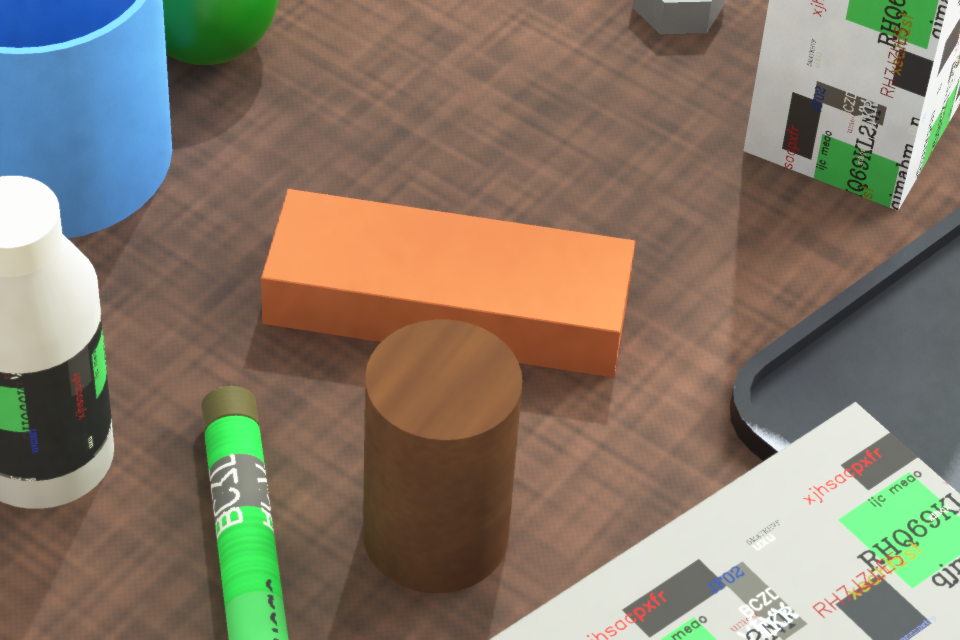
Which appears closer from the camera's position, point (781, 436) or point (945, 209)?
point (781, 436)

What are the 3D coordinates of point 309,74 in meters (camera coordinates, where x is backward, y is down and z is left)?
(-0.995, -0.094, 0.066)

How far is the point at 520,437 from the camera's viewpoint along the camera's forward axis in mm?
882

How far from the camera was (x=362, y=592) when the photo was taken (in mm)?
837

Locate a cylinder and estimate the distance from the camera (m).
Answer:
(439,454), 0.783 m

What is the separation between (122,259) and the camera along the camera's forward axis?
92.8 cm

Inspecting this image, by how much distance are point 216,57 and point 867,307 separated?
0.261 metres

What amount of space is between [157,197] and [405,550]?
196 mm

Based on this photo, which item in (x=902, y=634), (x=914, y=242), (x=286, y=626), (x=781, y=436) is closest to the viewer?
(x=902, y=634)

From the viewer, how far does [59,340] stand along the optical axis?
0.796 meters

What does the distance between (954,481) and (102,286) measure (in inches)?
12.02

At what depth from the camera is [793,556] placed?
30.36 inches

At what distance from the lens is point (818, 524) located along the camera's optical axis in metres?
0.779

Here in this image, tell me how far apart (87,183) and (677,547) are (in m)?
0.272

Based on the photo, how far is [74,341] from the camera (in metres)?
0.802

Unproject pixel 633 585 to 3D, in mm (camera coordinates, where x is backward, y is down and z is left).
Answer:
(-762, 78, -45)

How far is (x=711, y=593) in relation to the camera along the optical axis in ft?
2.496

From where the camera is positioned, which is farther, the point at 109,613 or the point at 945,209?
the point at 945,209
